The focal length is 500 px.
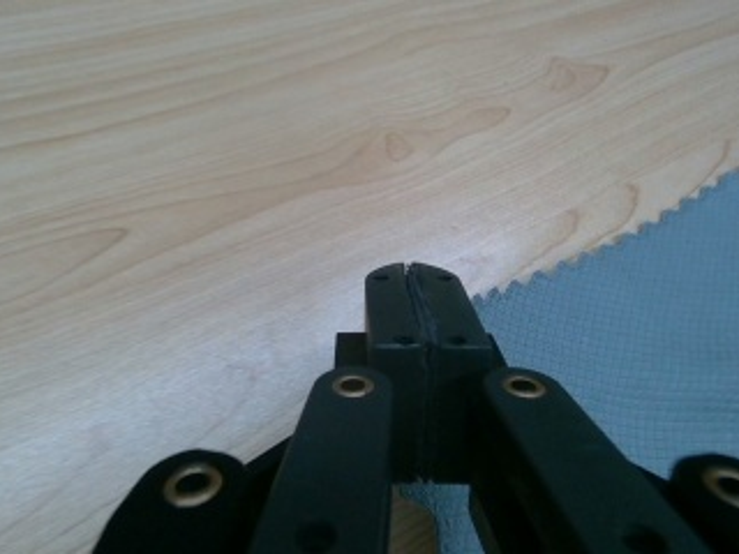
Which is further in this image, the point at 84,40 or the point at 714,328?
the point at 84,40

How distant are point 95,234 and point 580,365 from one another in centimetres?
16.4

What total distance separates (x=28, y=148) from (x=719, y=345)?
0.828ft

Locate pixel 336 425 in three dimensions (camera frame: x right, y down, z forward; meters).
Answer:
(-0.004, 0.020, 0.066)

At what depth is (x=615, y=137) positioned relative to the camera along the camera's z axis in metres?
0.222

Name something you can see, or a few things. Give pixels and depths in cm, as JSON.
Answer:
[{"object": "cloth", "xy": [700, 347], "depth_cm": 17.2}]

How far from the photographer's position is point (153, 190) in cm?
17.5

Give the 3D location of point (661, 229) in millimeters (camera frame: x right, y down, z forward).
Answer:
(114, -18, 197)

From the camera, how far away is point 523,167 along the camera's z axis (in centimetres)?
20.5

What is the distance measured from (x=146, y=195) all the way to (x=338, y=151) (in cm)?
7.2

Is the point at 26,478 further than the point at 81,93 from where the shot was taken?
No

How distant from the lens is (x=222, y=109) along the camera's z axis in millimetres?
199

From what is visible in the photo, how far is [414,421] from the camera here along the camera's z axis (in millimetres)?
84

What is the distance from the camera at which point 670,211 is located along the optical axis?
0.204 m

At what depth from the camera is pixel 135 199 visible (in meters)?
0.172

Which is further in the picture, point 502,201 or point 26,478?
point 502,201

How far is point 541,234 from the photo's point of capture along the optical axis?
0.188 m

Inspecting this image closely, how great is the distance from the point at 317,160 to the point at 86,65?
10.5 cm
